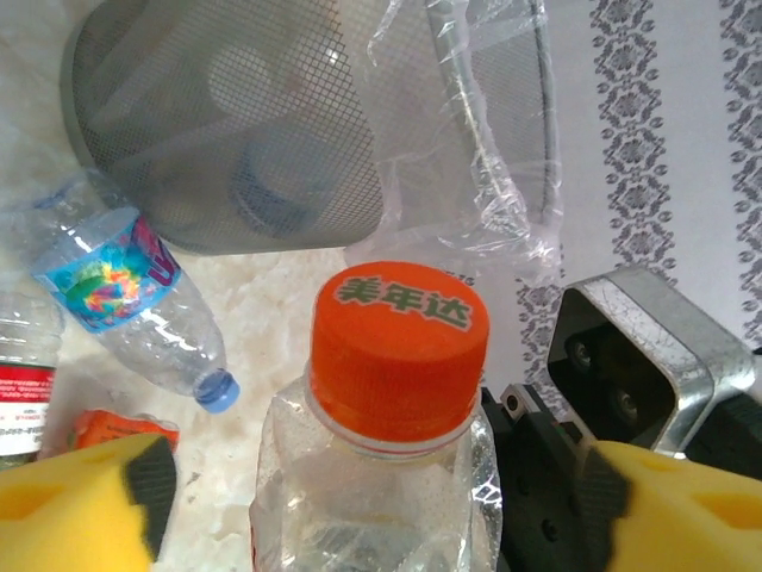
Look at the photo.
**If a conveyor moved the bottle at (88, 247) sideways until it reached the gripper, would it carry the bottle at (88, 247) right or left in the camera image?**
right

**Is it true that the bottle at (88, 247) is closer to the camera than the orange cap at (400, 330)?**
no

**A crop window is centered on the orange cap at (400, 330). To re-center it on the bottle at (88, 247), which way should it slide, left or right?**
left

